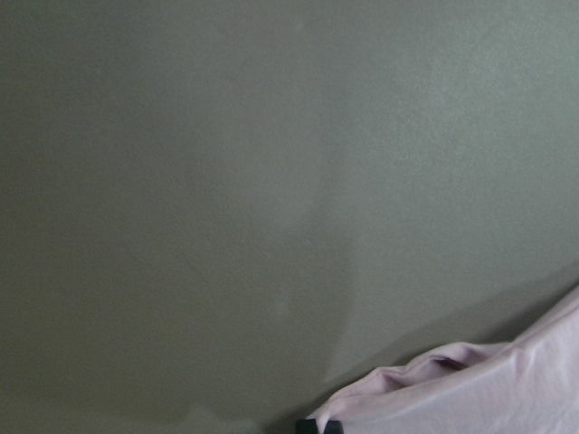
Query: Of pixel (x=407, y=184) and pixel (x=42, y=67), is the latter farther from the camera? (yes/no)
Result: no
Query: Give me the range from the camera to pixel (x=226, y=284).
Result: 6.2 inches
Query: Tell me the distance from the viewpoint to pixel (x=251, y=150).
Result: 6.0 inches
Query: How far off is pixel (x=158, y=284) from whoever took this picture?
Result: 5.9 inches
